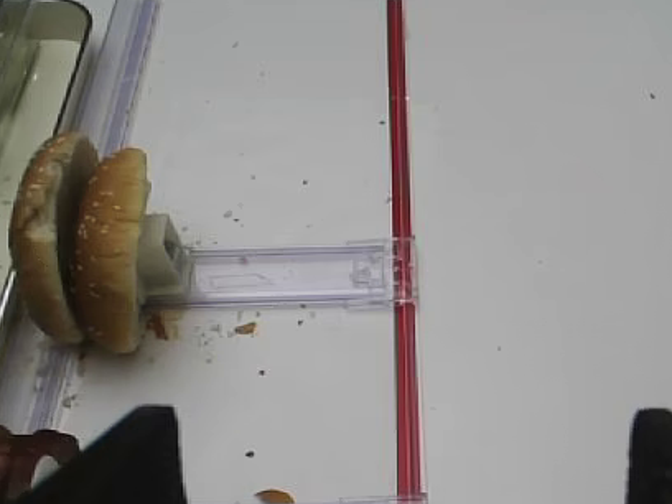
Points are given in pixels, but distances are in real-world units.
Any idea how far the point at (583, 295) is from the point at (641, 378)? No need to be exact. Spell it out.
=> five centimetres
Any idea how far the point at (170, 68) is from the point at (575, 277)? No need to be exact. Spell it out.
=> twenty-eight centimetres
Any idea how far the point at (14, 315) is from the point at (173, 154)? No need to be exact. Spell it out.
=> twelve centimetres
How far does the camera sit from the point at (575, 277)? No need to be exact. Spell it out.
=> forty centimetres
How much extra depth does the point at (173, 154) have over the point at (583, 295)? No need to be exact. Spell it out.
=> eight centimetres
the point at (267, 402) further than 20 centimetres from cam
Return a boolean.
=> true
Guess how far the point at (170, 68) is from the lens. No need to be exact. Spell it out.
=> fifty-two centimetres
